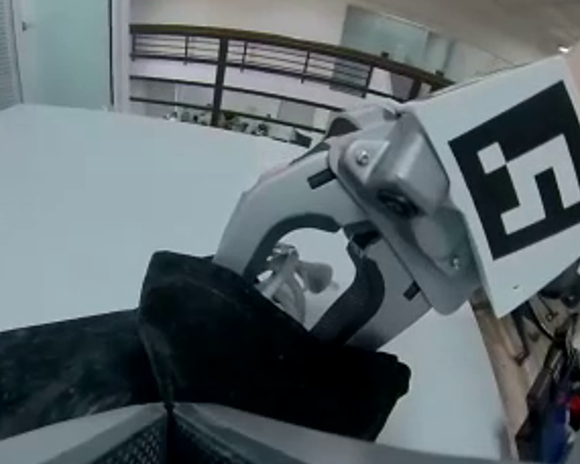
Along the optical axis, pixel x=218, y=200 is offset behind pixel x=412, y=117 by 27.2 cm.
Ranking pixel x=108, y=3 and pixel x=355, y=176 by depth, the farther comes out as pixel x=108, y=3.
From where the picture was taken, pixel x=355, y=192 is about 15.1 cm away.
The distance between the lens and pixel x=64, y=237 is 25.5 cm.
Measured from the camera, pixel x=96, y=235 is 27.2 cm away.
